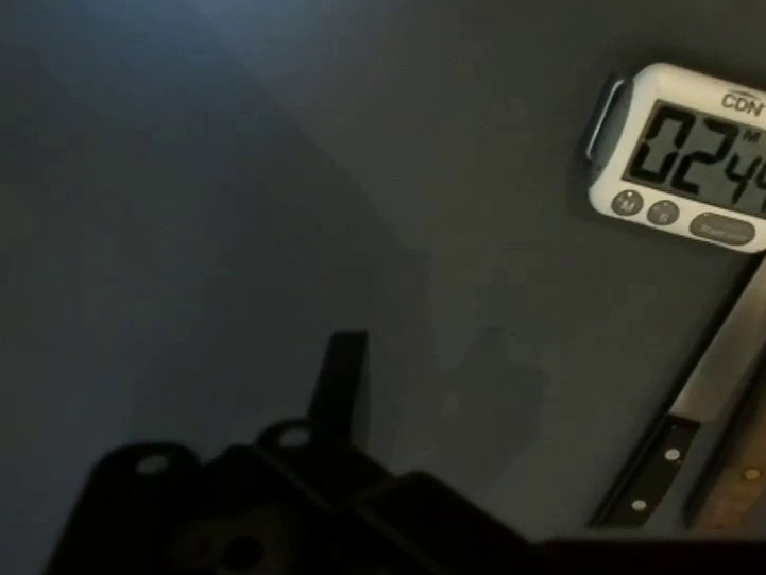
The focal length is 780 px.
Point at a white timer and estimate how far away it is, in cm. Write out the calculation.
Pixel: (704, 150)
Edges: (683, 235), (728, 82)
Span in the image = sqrt((728 - 683)^2 + (235 - 82)^2) = 159 px
Actual span: about 6.0 cm
Depth = focal length * actual span / span in the image = 780 * 6.0 / 159 = 29.4 cm
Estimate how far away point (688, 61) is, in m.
0.300
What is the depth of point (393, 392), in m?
0.392
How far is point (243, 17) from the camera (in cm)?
30.2
